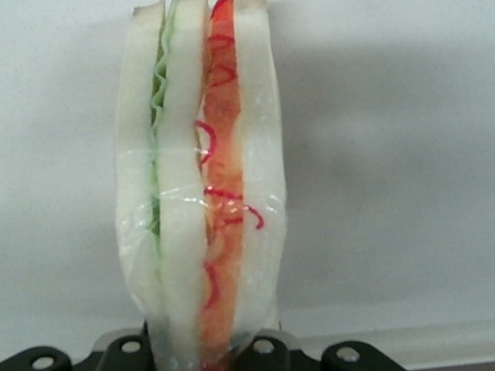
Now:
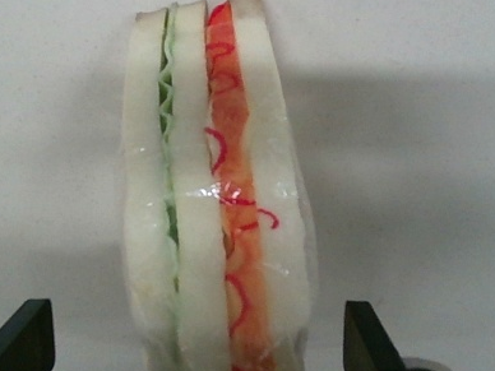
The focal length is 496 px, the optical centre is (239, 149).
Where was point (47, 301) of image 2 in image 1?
on the gripper
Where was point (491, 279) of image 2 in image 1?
[460, 181]
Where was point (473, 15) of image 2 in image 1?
out of view
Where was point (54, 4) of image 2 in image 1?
out of view
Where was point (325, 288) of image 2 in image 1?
[310, 203]
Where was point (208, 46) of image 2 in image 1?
moved
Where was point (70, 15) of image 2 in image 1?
out of view
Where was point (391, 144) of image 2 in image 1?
[354, 62]
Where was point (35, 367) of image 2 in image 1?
on the gripper
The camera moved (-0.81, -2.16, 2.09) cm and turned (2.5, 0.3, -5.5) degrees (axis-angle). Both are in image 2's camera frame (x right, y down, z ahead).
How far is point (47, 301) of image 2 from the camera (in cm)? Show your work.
Same point in image 1: it moves with the camera, so can't triangulate
Estimated depth ≈ 14.6 cm
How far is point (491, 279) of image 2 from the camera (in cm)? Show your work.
Same point in image 1: (460, 181)
Lens distortion: small
Without the rotation = (460, 181) rotated by (-2.5, -0.3, 5.5) degrees = (453, 224)
Parallax in y = 224 − 279 = -55 px
Pixels from centre = 224 − 149 = 75 px
Depth = (focal length × move down − pixels from centre × move ahead) / parallax = (496 × (-2.16) − 75 × 2.09) / (-55) = (-1071.36 − 156.75) / (-55) = -1228.11 / (-55) = 22.3 cm
